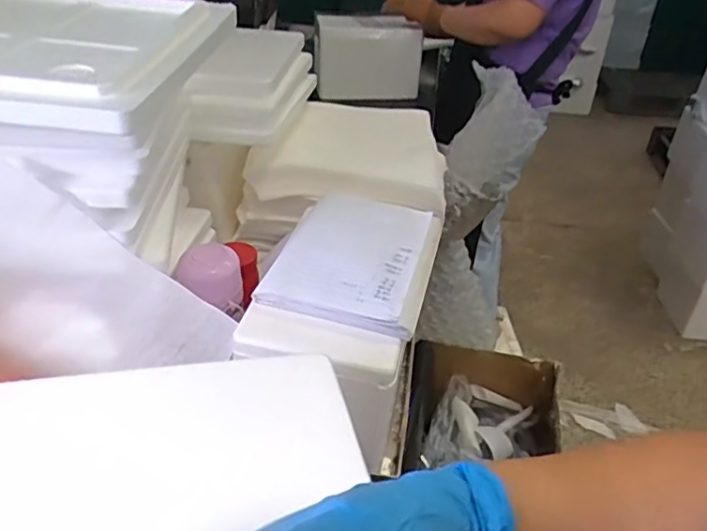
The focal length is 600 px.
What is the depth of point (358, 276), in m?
0.614
